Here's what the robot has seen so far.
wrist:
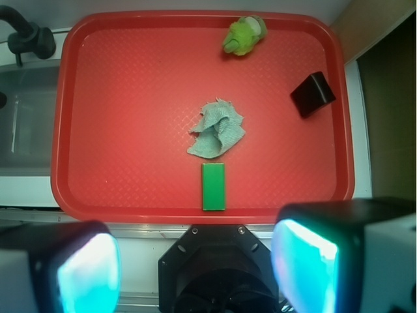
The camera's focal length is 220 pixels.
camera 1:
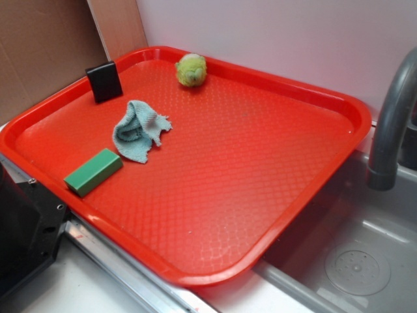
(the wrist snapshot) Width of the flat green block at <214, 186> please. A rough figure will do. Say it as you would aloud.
one inch
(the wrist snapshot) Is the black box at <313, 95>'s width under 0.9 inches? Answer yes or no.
no
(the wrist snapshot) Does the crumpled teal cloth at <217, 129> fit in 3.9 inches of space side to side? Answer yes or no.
yes
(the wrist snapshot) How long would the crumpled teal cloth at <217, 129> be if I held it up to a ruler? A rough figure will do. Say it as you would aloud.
three inches
